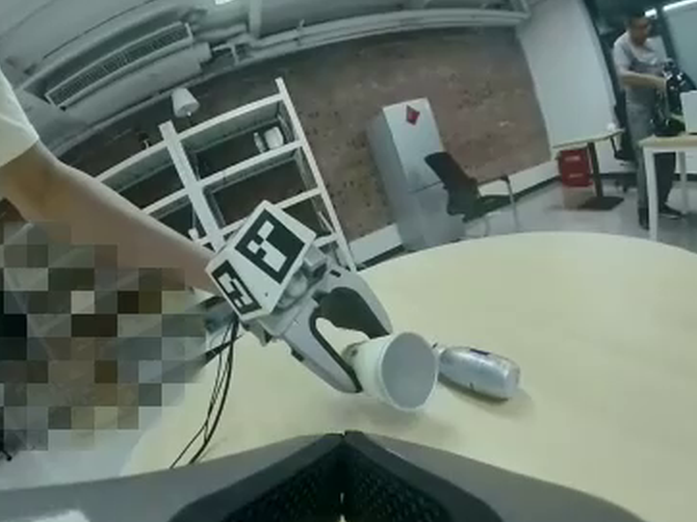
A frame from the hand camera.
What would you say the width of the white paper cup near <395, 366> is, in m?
0.078
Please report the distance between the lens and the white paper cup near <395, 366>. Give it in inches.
10.8
